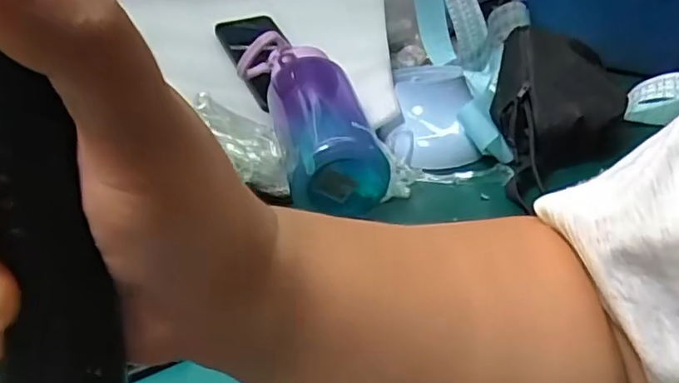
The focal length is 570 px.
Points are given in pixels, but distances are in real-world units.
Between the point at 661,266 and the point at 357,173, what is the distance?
0.954ft

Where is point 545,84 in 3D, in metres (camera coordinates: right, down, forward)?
(0.197, -0.102, 0.548)

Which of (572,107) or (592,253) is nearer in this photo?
(592,253)

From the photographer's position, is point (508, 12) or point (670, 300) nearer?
point (670, 300)

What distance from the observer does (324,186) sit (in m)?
0.483

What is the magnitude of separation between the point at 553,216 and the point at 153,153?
18.6 centimetres

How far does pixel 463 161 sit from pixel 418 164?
48mm

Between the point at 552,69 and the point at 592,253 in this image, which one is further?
the point at 552,69

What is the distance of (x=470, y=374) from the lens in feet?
0.667

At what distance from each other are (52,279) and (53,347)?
2.1 centimetres

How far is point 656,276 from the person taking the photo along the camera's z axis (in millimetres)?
219

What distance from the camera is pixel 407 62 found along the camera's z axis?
86.6 cm

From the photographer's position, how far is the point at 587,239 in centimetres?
23.3

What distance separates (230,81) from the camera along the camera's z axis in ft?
2.241

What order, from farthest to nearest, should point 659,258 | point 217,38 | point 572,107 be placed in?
point 217,38 > point 572,107 > point 659,258

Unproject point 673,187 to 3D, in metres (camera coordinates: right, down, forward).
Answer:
(0.126, -0.001, 0.215)

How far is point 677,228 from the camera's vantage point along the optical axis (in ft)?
0.679

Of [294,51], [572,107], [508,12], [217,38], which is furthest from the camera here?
[508,12]

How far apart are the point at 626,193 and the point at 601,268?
1.24 inches

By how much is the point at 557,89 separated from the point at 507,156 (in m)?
0.080

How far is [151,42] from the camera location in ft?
2.081

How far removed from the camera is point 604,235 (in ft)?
0.742

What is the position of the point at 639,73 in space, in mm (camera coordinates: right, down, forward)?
(421, -165, 804)
